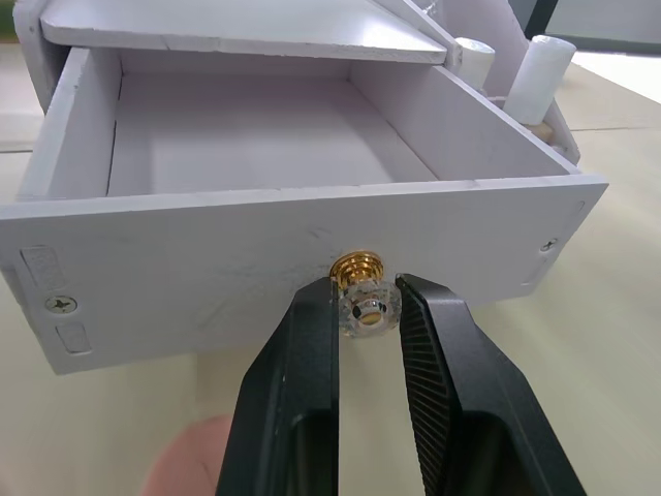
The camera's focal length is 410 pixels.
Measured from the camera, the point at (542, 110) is 25.1 cm away.
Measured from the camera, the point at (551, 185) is 10.9 cm away.
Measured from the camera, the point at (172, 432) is 15.0 cm away.
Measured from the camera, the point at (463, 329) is 7.0 cm away.
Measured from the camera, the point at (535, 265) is 13.4 cm away.
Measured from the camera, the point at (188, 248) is 8.7 cm away.
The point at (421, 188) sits 9.7 cm from the camera.
